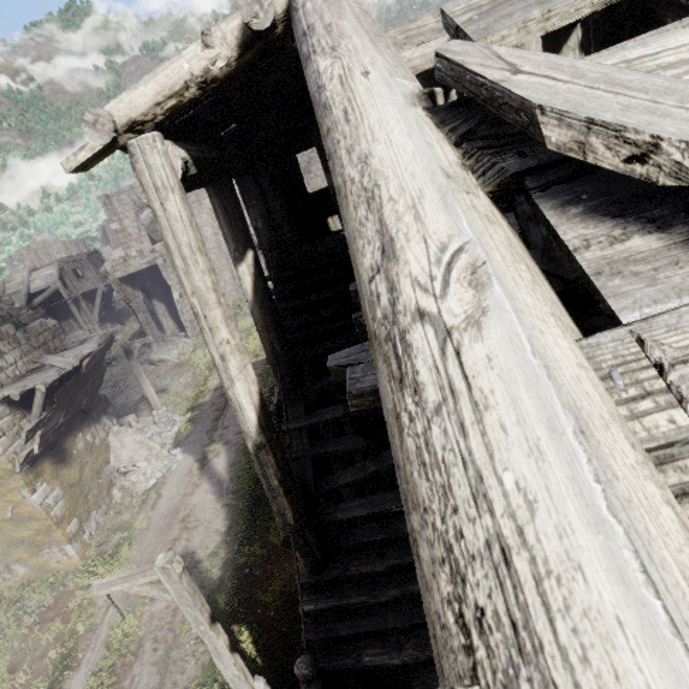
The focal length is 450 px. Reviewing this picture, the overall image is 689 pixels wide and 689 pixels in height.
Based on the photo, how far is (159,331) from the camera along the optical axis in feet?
121

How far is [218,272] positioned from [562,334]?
36832mm

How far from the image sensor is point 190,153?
5.16 metres

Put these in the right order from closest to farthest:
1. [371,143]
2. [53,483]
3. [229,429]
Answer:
1. [371,143]
2. [53,483]
3. [229,429]

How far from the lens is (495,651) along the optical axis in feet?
2.43

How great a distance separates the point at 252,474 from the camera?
16.2 meters

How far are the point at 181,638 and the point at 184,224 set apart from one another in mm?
11046

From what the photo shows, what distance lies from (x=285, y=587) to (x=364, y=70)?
12400 millimetres

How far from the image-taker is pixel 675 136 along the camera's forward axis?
114cm

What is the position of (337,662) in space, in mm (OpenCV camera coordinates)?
(-104, 4271, 5908)

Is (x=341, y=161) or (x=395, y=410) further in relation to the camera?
(x=341, y=161)

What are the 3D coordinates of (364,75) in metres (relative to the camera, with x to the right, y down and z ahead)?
(0.09, -1.27, 2.20)

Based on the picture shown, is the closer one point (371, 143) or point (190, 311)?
point (371, 143)

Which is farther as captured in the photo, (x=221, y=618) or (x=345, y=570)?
(x=221, y=618)

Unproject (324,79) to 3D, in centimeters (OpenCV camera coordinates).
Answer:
(-12, -145, 254)

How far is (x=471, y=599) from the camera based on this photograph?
809 millimetres

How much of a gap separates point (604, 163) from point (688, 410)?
0.69m

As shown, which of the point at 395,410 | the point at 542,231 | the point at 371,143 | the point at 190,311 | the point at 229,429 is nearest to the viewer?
the point at 395,410

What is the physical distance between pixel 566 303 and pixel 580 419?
249cm

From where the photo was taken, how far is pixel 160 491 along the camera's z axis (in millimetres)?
16988

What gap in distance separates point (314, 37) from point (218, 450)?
17.4 meters

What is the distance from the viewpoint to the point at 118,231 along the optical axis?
34416 mm

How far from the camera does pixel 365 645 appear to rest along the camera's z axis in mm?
6031
